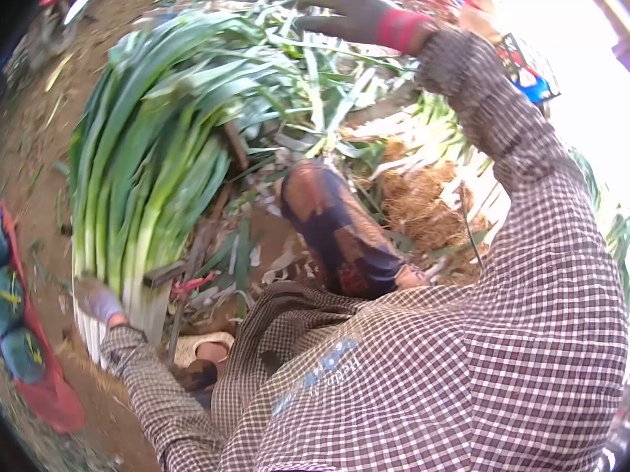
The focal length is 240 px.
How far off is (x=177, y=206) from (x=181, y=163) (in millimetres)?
99

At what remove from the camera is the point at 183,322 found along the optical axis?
0.675 meters

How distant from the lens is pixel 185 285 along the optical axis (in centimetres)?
56.1

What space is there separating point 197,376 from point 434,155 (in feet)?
3.167

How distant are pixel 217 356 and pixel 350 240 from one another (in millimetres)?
592

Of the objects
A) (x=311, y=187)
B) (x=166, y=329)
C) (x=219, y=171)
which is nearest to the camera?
(x=311, y=187)

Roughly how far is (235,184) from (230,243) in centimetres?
19.2

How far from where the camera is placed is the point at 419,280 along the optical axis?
0.407 metres

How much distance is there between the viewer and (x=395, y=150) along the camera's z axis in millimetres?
743

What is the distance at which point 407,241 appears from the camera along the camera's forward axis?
854mm

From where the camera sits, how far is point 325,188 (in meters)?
0.358

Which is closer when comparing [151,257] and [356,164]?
[151,257]

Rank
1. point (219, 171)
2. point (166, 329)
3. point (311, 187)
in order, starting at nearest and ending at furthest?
point (311, 187), point (219, 171), point (166, 329)

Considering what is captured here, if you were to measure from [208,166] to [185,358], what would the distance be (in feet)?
2.085

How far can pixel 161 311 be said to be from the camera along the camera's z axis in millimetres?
510

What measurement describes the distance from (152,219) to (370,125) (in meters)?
0.800

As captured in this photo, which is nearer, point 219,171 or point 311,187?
point 311,187

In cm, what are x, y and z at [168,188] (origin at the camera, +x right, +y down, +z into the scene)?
(-23.6, -7.6, 33.3)

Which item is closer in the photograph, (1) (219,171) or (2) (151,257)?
(2) (151,257)

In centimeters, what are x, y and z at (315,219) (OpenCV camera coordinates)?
(0.0, -2.5, 36.7)

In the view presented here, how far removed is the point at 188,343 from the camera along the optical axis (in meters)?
0.680

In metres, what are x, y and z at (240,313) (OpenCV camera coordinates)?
(-0.259, 0.267, 0.782)

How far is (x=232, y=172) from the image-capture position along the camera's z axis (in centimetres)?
72.9
